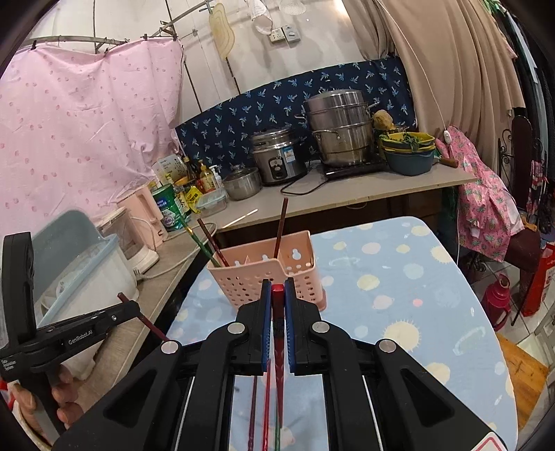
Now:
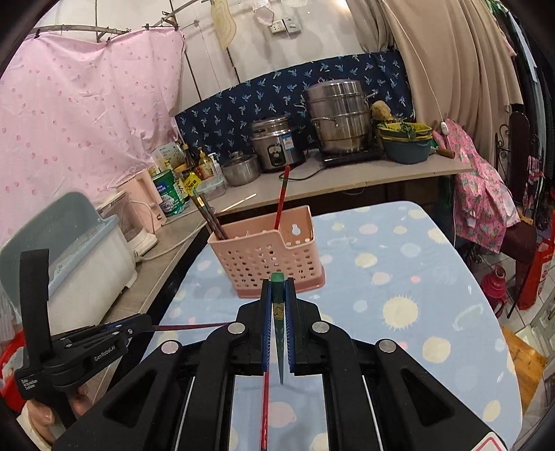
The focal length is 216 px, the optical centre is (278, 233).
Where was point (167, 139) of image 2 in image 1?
[167, 151]
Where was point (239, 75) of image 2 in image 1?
[239, 85]
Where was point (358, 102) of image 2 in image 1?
[360, 113]
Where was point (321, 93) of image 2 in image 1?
[321, 104]
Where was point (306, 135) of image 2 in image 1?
[308, 146]
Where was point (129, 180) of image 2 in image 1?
[129, 195]
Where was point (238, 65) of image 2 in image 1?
[238, 75]
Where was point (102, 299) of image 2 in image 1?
hidden
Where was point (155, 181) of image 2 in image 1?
[156, 196]
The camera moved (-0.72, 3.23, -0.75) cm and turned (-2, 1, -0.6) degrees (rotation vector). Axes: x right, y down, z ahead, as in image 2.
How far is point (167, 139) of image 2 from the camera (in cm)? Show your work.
Match in image 1: (167, 151)
Lens distortion: too large to triangulate
Depth by eye ≈ 113.0 cm
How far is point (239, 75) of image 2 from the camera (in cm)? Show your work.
Match in image 1: (239, 85)
Lens distortion: too large to triangulate
Depth by eye ≈ 106.6 cm
